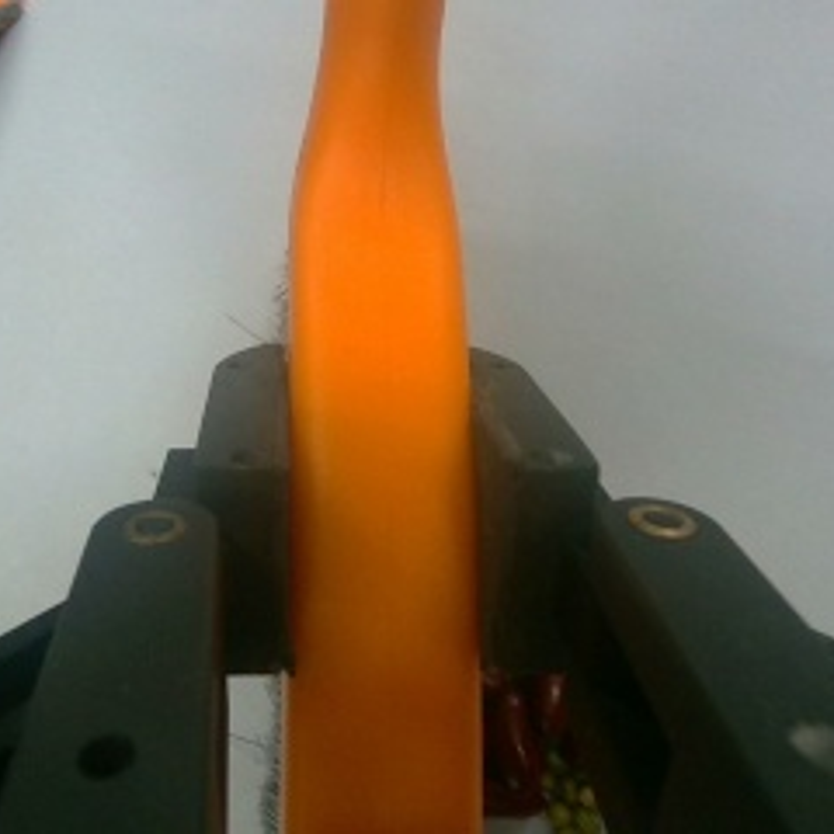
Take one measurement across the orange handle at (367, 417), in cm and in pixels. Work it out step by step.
Actual size ≈ 2.0 cm
Opposite edges: (293, 417), (467, 417)
Size in the image = 467 - 293 = 174 px
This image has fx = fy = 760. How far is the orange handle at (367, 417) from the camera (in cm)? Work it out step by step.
Distance = focal length × actual size / size in the image = 760 × 2.0 / 174 = 8.7 cm
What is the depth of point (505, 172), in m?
0.16
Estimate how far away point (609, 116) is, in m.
0.16
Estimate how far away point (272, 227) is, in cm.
17.5
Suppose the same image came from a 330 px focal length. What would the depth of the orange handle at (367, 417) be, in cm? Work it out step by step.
Distance = focal length × actual size / size in the image = 330 × 2.0 / 174 = 3.8 cm
